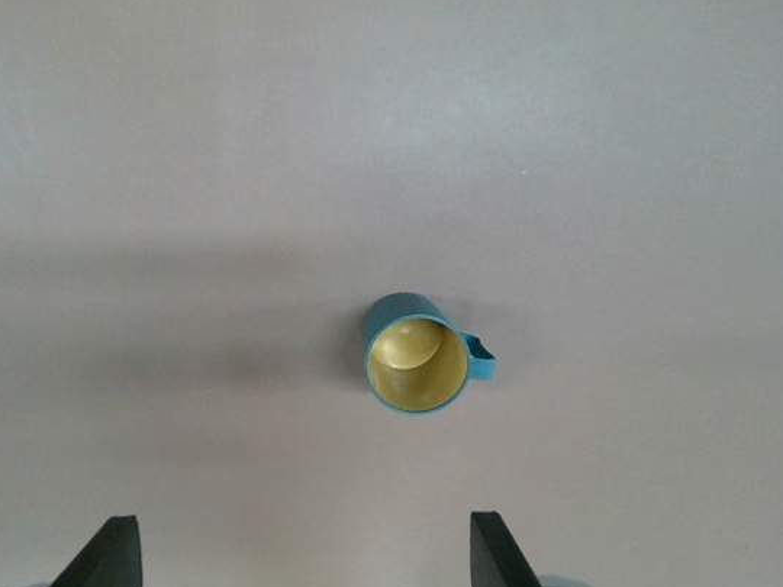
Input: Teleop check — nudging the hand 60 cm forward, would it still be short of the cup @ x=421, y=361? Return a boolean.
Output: false
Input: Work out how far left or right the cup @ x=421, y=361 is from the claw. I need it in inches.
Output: 3.4 in right
